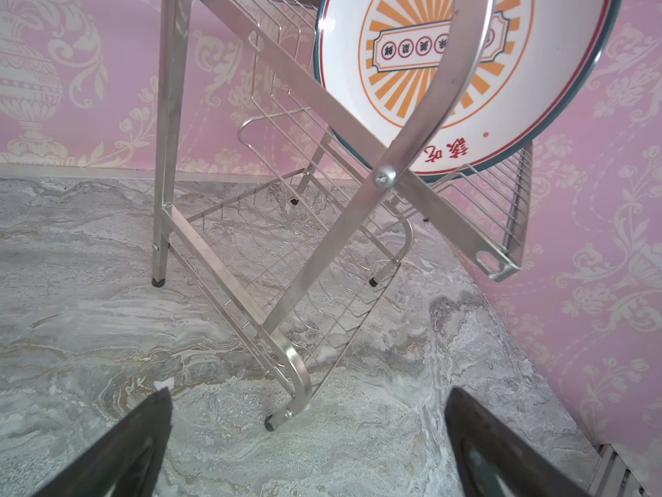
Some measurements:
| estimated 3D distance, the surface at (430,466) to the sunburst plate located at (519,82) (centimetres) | 45 |
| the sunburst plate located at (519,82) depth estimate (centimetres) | 21 |
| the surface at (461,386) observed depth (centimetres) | 54 |
